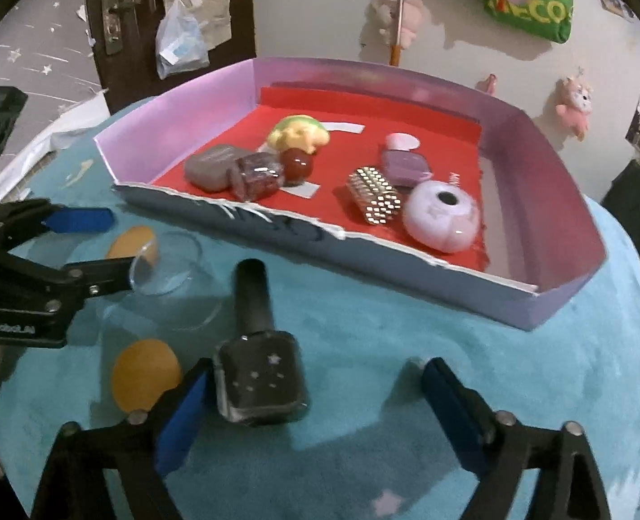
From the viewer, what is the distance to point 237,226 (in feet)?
0.480

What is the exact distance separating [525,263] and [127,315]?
0.831ft

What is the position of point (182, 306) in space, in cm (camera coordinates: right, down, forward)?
(-7.4, 2.4, 13.3)

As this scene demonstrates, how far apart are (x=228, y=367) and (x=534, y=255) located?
0.187 metres

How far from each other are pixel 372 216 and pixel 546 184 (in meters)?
0.131

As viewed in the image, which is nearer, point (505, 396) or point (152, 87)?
point (505, 396)

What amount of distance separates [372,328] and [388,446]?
2.18 inches

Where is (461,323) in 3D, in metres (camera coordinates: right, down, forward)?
(0.073, 0.031, 0.126)

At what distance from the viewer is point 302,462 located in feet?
0.287

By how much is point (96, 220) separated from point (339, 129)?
23.5 centimetres

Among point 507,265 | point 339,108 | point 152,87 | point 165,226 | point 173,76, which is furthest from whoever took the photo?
point 173,76

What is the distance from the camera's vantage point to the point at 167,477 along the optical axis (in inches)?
3.05

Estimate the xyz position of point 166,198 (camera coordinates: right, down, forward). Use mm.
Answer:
(-89, -38, 141)

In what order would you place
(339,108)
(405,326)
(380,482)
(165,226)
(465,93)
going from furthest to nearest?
(339,108), (465,93), (165,226), (405,326), (380,482)

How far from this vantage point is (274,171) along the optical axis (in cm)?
16.8

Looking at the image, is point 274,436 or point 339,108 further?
point 339,108

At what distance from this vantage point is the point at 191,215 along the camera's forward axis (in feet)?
0.513

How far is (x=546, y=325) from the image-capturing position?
0.122 meters

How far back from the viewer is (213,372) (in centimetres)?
9.8

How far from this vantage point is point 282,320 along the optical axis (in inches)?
5.07

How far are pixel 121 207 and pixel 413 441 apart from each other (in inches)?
10.41

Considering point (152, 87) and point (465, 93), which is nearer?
point (465, 93)

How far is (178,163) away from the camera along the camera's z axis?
222 millimetres
